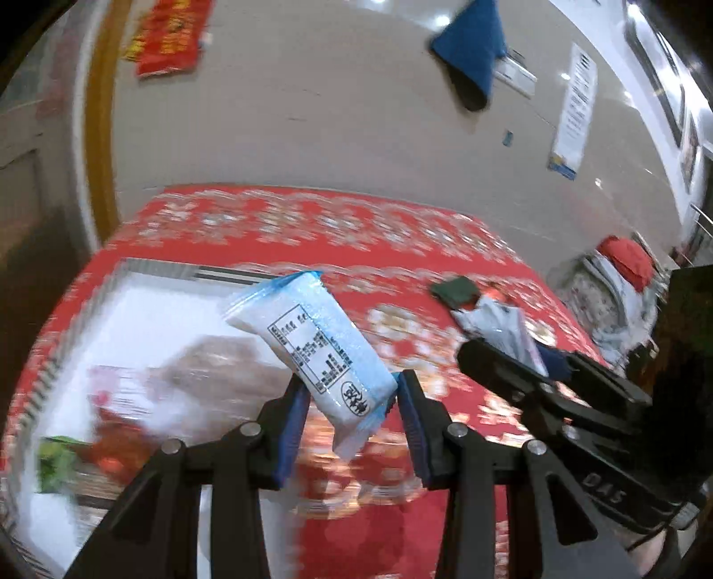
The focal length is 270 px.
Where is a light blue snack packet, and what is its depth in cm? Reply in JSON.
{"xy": [312, 339], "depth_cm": 10.6}
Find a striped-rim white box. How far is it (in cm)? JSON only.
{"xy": [147, 307], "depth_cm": 22.6}
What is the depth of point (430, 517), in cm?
14.8
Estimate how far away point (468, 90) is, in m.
0.449
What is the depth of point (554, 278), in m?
1.031
